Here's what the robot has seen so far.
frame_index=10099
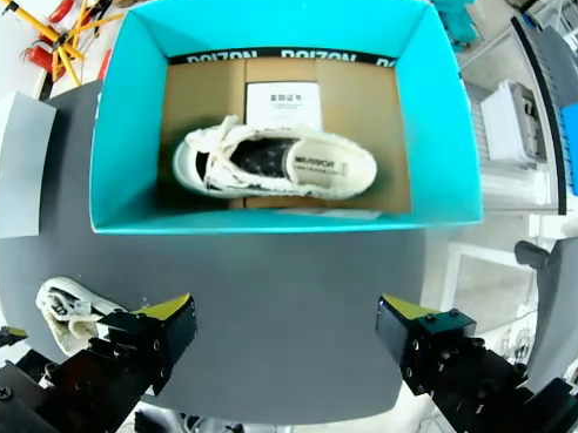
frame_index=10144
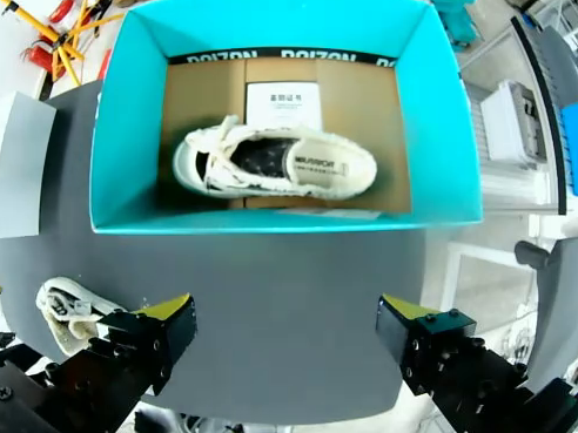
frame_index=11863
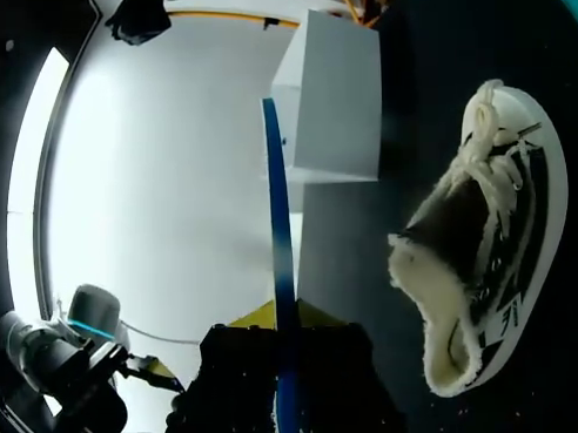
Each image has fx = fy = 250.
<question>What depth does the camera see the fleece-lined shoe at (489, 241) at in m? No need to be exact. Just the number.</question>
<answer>0.10</answer>
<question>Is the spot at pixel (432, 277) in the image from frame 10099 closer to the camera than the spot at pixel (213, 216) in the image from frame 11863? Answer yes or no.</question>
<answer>yes</answer>
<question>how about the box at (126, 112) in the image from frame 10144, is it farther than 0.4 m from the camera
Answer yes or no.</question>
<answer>no</answer>
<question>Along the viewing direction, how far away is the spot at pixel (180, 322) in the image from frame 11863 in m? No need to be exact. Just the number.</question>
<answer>1.51</answer>
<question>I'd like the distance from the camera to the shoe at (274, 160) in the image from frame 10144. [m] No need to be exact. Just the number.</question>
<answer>0.29</answer>
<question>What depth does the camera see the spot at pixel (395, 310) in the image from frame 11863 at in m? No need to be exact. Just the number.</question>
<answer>0.30</answer>
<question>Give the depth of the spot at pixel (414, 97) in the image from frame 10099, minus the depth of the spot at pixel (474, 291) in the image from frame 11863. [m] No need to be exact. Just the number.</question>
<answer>0.20</answer>
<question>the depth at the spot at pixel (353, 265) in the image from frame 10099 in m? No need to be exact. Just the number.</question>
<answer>0.35</answer>
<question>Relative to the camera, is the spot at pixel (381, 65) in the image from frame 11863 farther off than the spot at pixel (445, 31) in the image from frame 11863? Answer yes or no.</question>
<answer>yes</answer>
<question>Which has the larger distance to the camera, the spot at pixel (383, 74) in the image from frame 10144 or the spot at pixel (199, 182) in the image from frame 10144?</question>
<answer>spot at pixel (383, 74) in the image from frame 10144</answer>
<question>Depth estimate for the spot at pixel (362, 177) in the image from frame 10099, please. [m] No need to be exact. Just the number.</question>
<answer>0.30</answer>
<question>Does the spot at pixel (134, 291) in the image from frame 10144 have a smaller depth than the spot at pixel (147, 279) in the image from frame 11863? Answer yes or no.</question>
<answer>yes</answer>
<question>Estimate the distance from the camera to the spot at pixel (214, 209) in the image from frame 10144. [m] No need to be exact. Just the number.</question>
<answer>0.35</answer>
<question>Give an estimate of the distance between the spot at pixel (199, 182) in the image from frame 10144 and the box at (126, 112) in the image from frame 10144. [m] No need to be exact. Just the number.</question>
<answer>0.14</answer>
